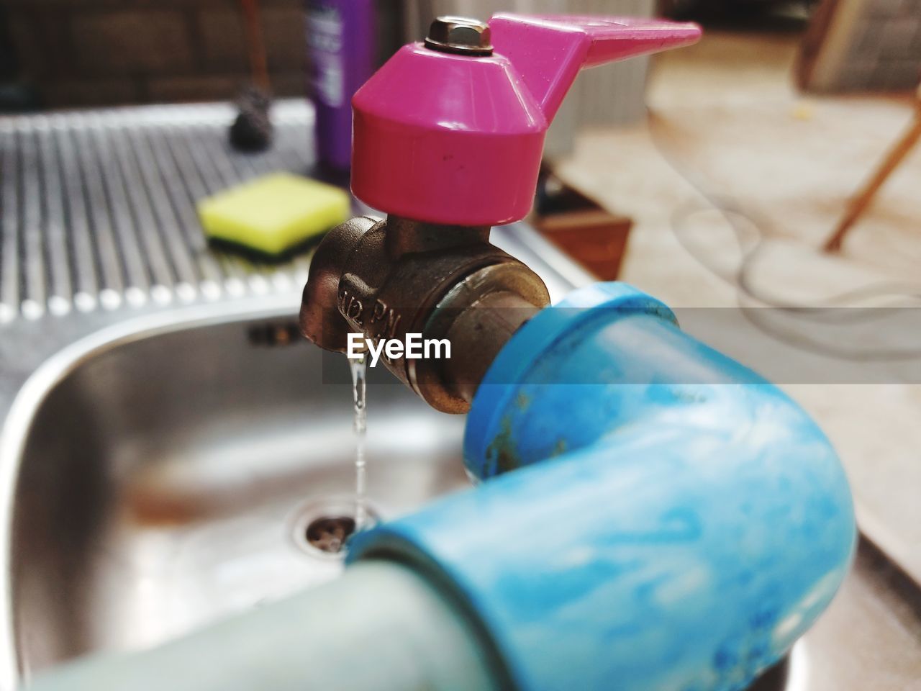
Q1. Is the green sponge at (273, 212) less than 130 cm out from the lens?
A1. Yes

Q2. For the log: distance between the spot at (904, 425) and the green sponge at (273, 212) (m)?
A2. 0.396

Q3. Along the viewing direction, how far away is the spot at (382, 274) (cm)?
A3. 33.1

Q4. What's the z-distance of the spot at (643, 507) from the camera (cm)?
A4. 24.9

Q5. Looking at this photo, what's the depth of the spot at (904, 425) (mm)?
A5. 567

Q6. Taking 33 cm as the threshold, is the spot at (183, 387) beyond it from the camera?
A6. Yes

